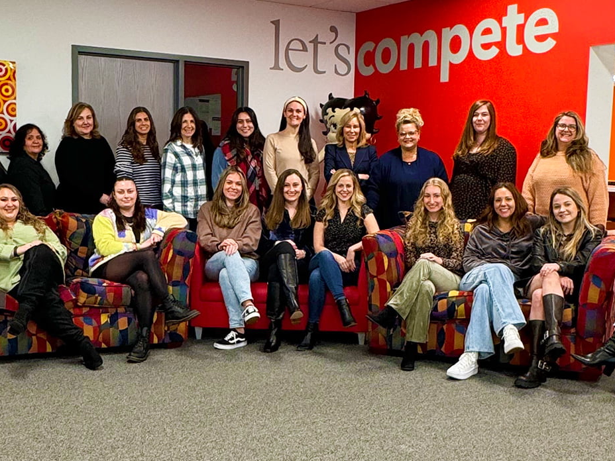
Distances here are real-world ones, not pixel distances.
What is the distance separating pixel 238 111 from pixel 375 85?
88.9 inches

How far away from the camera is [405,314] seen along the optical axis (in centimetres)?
446

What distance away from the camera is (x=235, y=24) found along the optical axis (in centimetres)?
706

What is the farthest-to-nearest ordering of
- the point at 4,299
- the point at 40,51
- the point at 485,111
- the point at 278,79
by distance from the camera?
the point at 278,79 → the point at 40,51 → the point at 485,111 → the point at 4,299

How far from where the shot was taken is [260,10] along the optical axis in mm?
7169

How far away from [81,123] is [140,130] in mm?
426

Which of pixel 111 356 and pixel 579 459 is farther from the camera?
pixel 111 356

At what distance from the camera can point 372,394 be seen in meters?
3.93

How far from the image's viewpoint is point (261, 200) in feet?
19.0

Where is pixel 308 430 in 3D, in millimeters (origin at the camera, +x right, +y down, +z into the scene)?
(4, 865, 3370)

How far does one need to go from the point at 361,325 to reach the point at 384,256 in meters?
0.56

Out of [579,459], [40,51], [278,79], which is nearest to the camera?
[579,459]

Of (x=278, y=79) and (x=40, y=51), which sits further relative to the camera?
(x=278, y=79)

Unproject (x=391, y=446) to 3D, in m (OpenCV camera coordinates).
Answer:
(0.34, 0.89, 3.19)

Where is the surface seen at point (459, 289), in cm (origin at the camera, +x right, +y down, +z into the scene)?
(89, 35, 457)

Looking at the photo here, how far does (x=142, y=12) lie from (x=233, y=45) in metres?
0.88

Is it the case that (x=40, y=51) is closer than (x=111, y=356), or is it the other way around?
(x=111, y=356)

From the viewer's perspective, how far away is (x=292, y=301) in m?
4.76

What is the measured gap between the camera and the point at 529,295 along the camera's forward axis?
14.4ft

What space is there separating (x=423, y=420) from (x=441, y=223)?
5.05ft

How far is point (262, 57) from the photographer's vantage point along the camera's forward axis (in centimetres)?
722

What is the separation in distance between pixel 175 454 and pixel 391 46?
514cm

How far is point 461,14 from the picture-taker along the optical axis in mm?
6575
